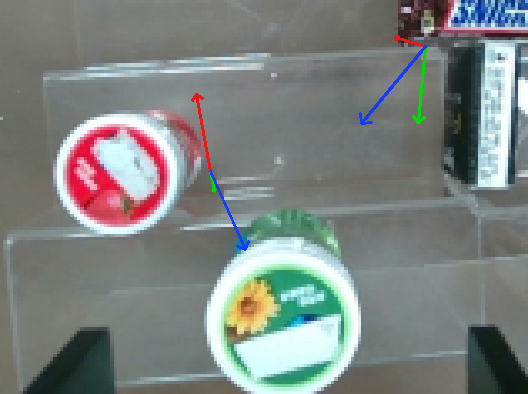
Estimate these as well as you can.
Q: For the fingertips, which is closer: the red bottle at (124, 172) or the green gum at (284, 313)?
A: closer: the green gum
